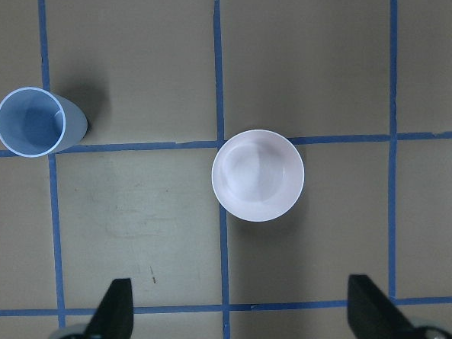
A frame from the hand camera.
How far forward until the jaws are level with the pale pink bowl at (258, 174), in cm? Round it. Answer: roughly 34 centimetres
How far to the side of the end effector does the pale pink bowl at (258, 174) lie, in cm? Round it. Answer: right 5 centimetres
